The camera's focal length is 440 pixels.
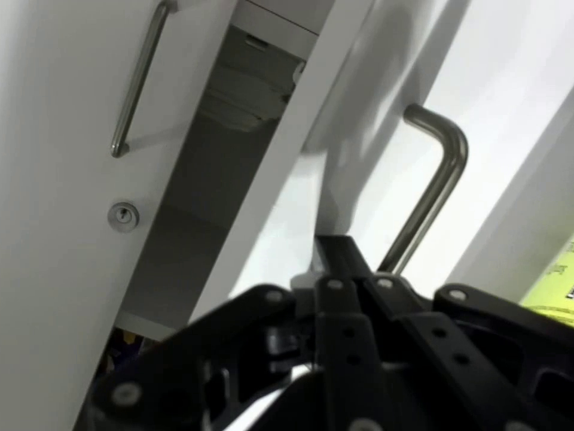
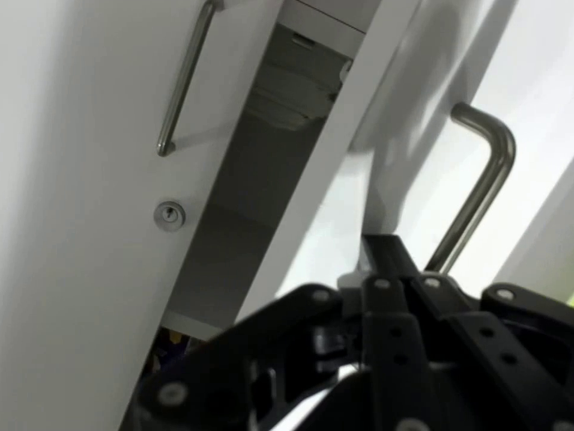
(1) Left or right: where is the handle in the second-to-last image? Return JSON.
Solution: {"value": "right"}
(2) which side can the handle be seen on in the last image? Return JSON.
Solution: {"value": "right"}
